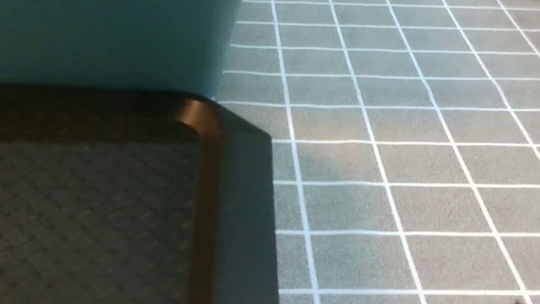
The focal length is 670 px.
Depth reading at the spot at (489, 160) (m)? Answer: 0.401 m
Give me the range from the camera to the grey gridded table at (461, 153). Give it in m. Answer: 0.407 m
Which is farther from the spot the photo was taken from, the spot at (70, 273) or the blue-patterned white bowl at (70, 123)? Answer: Blue-patterned white bowl not found
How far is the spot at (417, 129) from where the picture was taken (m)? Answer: 0.424 m
